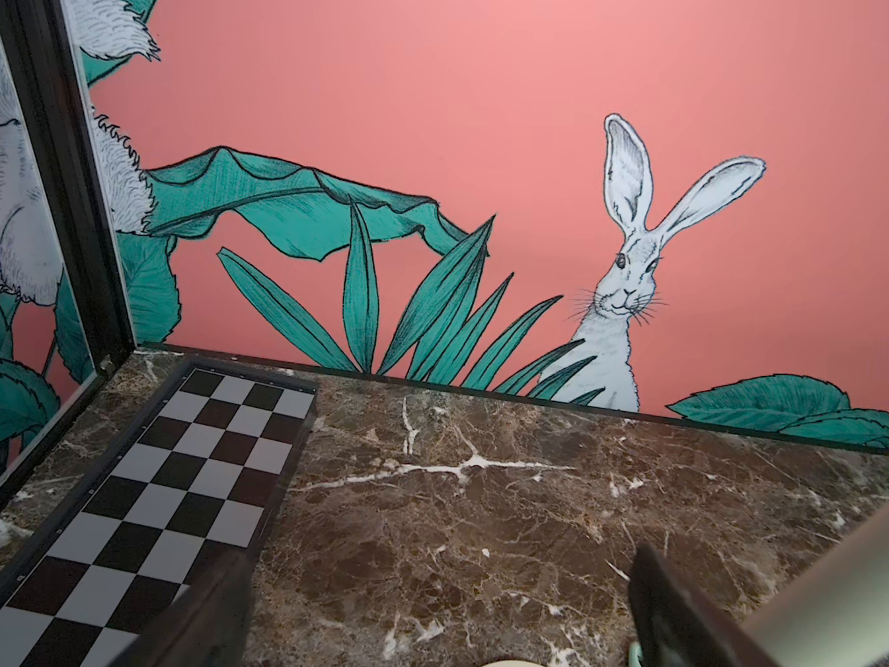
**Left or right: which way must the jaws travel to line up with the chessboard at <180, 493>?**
left

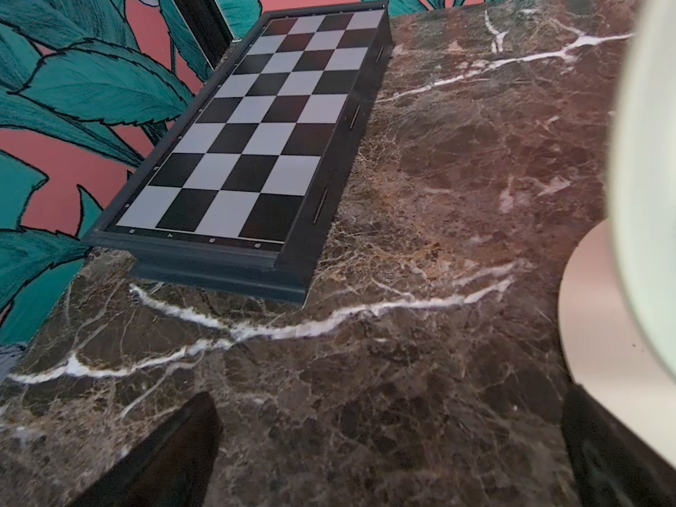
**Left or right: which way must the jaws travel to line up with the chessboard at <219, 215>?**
left

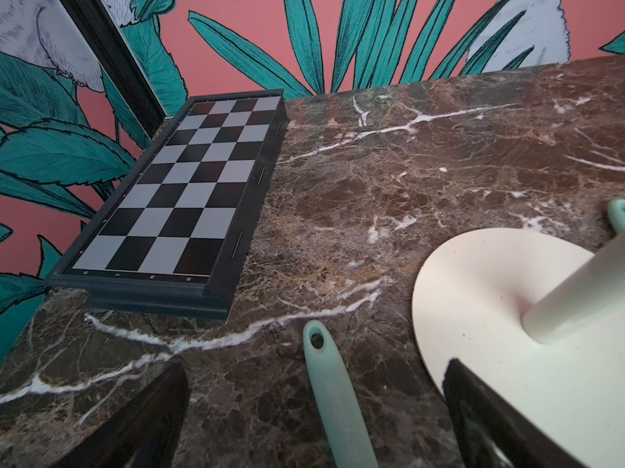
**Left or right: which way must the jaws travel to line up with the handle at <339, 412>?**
right

